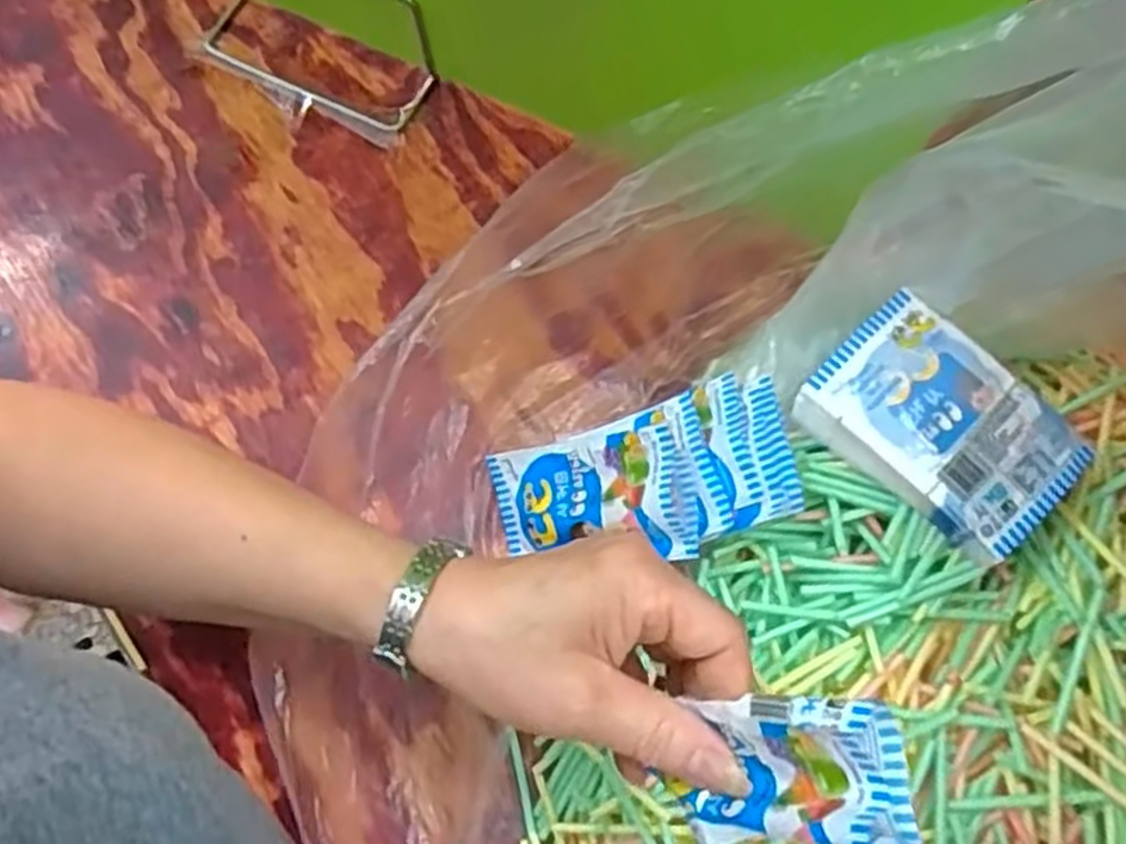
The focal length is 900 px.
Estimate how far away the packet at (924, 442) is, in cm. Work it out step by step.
Edge pixels: (837, 346), (1047, 516)
Actual size ≈ 11.9 cm
Size in the image = sqrt((1047 - 837)^2 + (516 - 346)^2) = 270 px
Depth = focal length * actual size / size in the image = 900 * 11.9 / 270 = 39.7 cm
